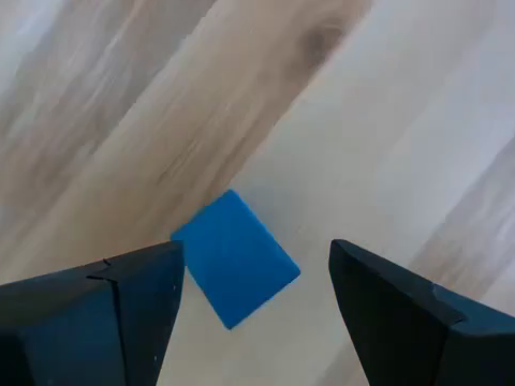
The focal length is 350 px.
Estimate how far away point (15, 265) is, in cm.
12.1
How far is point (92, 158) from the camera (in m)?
0.120
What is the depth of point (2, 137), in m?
0.113
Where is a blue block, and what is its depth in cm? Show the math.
Position in the image: (241, 267)
Endpoints: (196, 215), (265, 301)
Apparent size = √((265 − 196)² + (301 − 215)²) = 110 px
True size ≈ 3.7 cm
Distance = focal length × true size / apparent size = 350 × 3.7 / 110 = 11.8 cm
